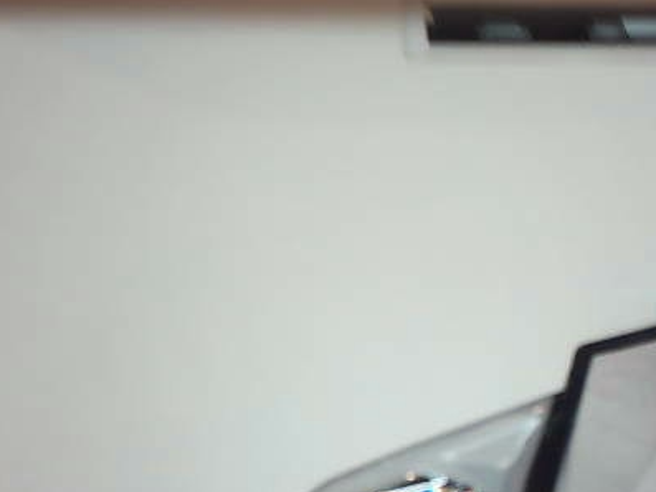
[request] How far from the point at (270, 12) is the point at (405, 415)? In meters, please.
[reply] 0.338 m.
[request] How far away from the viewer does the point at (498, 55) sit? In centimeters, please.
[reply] 46.5 cm.
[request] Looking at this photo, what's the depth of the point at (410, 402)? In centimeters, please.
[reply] 26.6 cm.
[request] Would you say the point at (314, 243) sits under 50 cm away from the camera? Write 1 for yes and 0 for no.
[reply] 1
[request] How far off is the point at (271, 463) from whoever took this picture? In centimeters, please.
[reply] 24.9 cm.
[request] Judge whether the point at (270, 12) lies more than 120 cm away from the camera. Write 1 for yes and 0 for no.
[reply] 0
